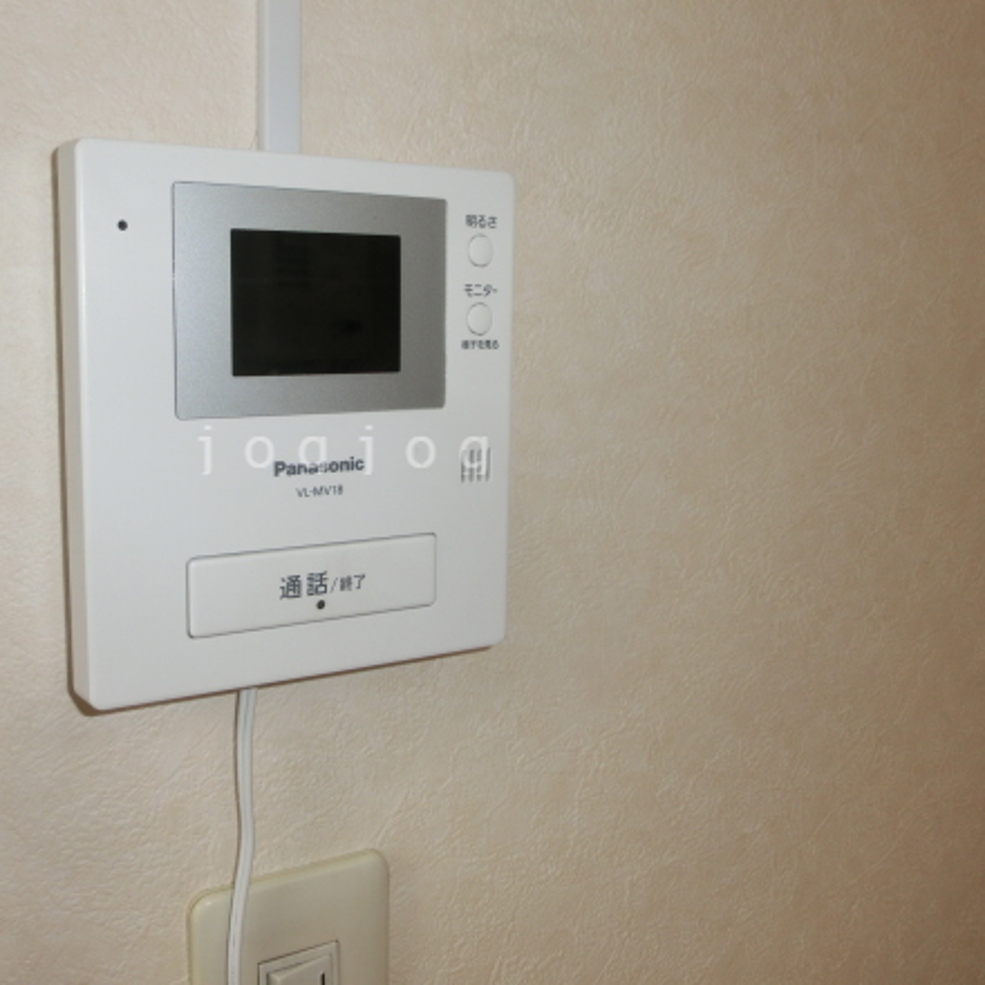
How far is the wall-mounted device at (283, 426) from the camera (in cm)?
29.4
